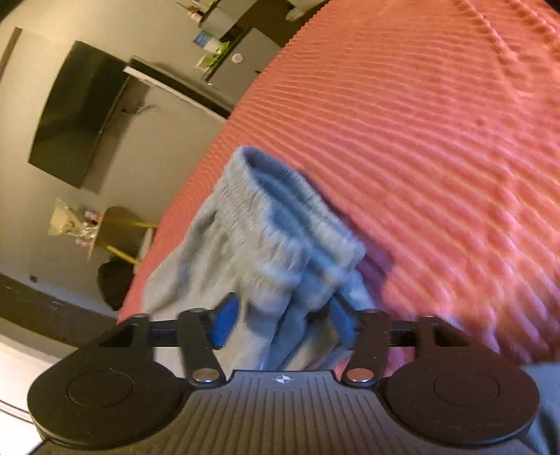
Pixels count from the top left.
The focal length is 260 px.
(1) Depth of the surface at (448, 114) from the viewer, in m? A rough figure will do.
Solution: 0.16 m
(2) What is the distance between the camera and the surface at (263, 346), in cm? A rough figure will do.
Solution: 14 cm
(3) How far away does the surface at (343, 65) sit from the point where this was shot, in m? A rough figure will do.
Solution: 0.29 m
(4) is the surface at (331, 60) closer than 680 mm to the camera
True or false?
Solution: true
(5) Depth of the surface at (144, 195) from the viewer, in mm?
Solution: 1873 mm
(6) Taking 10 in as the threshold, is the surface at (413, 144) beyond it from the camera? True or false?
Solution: false
